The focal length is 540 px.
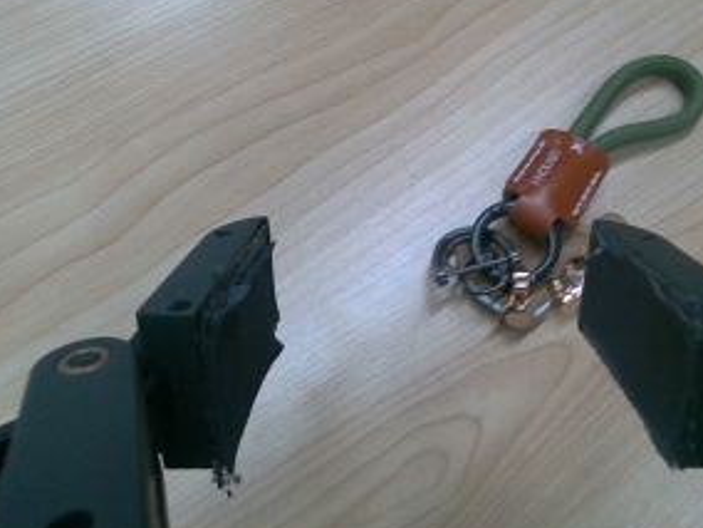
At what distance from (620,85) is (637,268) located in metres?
0.128

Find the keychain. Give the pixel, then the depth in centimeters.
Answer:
[558,204], 16.2 centimeters

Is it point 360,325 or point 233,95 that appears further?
point 233,95

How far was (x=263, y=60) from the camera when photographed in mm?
205

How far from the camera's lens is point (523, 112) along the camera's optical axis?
194mm

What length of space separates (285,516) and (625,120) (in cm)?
17.6

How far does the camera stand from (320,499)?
0.147 m

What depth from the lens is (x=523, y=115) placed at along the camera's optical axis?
0.193 meters

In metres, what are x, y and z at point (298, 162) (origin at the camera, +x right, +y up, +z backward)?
(-0.018, 0.035, -0.187)

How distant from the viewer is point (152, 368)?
0.079m

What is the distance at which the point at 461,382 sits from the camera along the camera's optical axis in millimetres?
157

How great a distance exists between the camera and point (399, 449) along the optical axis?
0.496 feet

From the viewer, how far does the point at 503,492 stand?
146mm

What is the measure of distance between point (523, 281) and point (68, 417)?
124 mm

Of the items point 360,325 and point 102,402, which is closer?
point 102,402

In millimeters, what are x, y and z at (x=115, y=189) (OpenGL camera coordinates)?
(-78, 25, -185)

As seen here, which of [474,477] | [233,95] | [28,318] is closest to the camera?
[474,477]

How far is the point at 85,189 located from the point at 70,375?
0.424 ft
